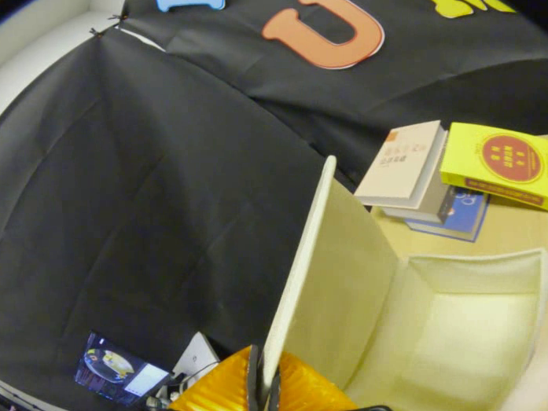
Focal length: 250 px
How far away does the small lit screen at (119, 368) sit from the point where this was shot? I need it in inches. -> 18 in
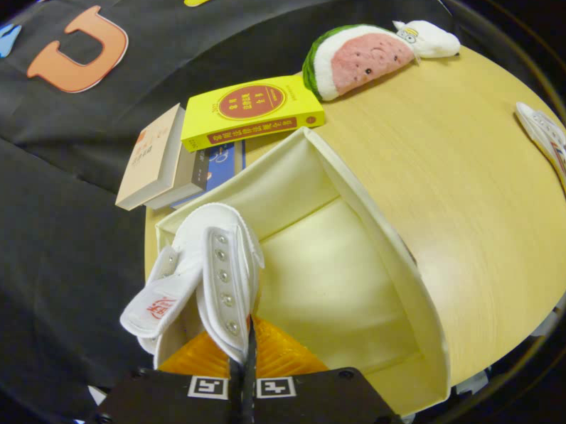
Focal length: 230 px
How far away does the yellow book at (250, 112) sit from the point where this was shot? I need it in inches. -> 15 in
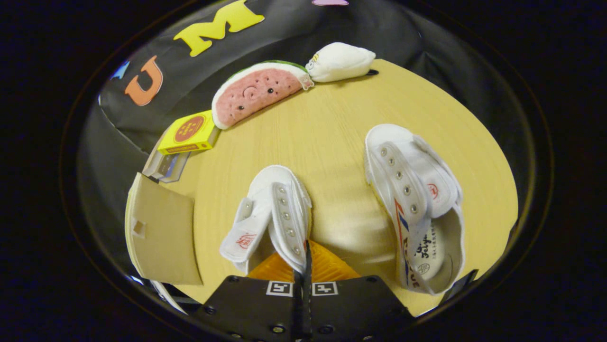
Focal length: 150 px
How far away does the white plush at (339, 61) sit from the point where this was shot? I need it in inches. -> 10 in
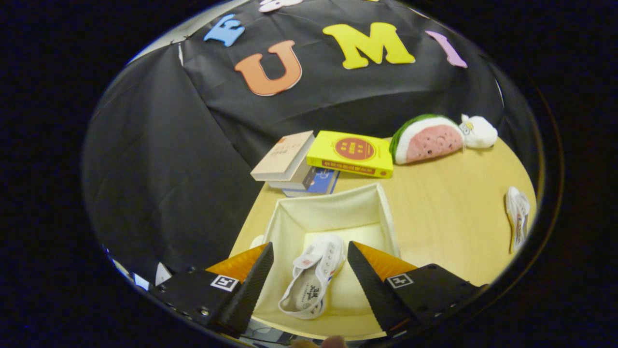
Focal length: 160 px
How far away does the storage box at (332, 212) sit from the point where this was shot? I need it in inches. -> 11 in
